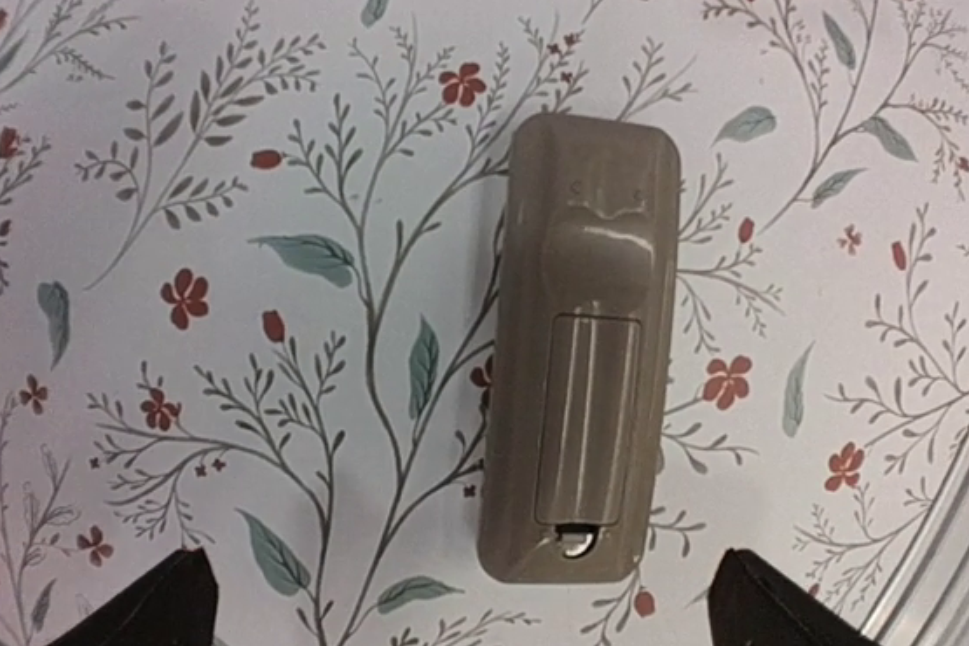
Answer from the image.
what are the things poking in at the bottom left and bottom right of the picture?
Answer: black gripper fingers
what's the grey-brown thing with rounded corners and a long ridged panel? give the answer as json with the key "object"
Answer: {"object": "remote control"}
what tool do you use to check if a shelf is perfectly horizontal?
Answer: a spirit level
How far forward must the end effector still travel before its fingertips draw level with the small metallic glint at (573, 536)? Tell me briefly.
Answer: Around 4.5 cm forward.
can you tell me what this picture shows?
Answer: a grey-brown remote control lies face down on a white surface printed with red flowers and leafy stems, with two dark gripper fingers at the bottom edge.
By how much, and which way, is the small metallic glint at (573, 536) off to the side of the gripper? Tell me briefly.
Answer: Something like 3.0 cm right.
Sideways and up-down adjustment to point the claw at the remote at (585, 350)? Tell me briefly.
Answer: About 3.1 cm right and 1.0 cm up.
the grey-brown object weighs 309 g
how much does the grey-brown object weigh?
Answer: 309 g
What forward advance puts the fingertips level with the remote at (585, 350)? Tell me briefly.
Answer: Roughly 6.6 cm.
